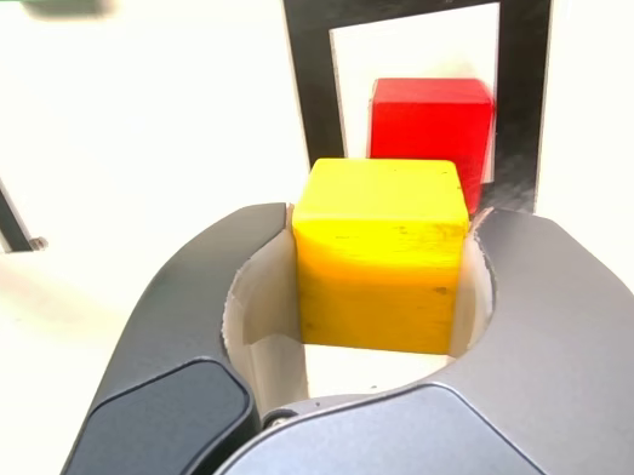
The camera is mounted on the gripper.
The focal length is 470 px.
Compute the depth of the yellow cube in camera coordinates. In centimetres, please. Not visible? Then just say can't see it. 10.4
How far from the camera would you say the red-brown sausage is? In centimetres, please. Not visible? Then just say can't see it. can't see it
